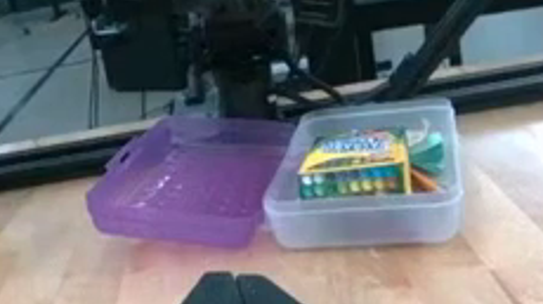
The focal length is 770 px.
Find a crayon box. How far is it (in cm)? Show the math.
Pixel: (367, 170)
Opposite edges: (302, 167), (410, 161)
Span in pixels = √((410 - 302)² + (167 - 161)²) = 108 px
Actual span ≈ 7.5 cm
Distance = focal length × actual span / span in pixels = 770 × 7.5 / 108 = 53.5 cm
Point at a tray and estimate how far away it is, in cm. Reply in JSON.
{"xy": [190, 184], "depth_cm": 65.3}
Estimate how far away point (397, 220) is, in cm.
50.3
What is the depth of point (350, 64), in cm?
105.5
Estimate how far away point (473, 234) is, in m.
0.508
